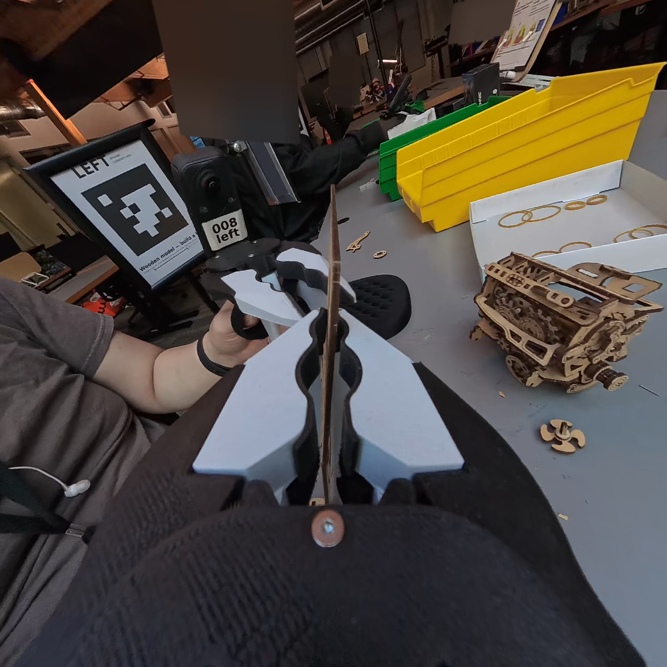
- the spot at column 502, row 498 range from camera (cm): 5.8
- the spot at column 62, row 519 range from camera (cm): 26.5
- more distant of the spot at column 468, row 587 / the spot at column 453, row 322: spot at column 453, row 322
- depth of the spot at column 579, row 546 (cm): 14.3
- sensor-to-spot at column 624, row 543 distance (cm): 13.8
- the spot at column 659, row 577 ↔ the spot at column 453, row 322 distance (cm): 20.7
